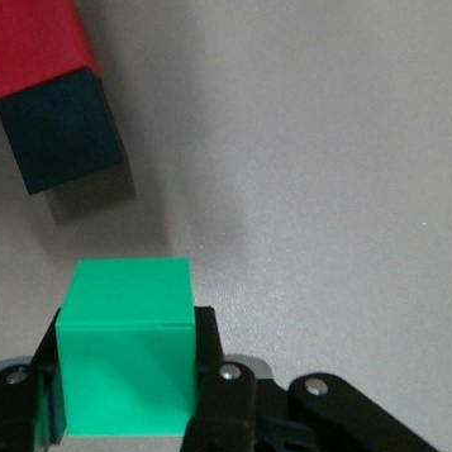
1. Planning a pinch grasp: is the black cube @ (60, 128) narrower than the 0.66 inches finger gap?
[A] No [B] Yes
[A] No
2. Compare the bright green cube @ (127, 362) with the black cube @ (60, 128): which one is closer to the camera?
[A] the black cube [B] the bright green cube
[B] the bright green cube
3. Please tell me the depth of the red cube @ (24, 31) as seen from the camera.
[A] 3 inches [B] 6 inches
[B] 6 inches
